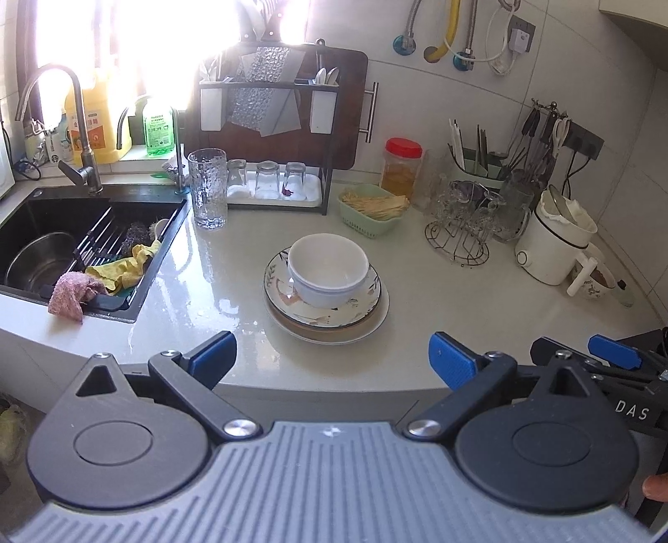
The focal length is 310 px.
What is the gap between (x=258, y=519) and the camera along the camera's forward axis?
0.035 meters

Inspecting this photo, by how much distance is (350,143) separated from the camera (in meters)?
0.700

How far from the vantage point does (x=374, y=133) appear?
74.6 centimetres

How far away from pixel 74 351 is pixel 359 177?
776 mm

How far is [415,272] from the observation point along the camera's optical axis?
60.8cm

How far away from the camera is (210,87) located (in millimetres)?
491

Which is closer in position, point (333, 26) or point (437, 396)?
point (437, 396)

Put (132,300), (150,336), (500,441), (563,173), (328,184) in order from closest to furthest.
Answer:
(500,441)
(150,336)
(132,300)
(328,184)
(563,173)

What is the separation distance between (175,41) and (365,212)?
0.703m

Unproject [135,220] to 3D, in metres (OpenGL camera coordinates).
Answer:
(-0.515, 0.109, -0.692)

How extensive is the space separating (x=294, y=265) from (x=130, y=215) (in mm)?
533

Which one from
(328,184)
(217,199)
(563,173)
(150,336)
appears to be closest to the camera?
(150,336)

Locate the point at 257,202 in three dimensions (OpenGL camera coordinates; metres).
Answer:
(-0.171, 0.136, -0.684)

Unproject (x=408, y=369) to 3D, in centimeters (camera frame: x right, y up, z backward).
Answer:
(11.1, -15.8, -44.0)

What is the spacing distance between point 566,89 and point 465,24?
39.5cm

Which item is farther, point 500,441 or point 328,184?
point 328,184

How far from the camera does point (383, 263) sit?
61.5 centimetres

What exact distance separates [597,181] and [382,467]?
131.3cm

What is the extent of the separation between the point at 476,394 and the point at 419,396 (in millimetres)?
398

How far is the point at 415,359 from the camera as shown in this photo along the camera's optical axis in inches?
17.90

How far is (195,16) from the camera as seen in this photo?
0.506 metres

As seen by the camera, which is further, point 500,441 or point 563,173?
point 563,173

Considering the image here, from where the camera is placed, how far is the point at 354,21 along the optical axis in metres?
0.558
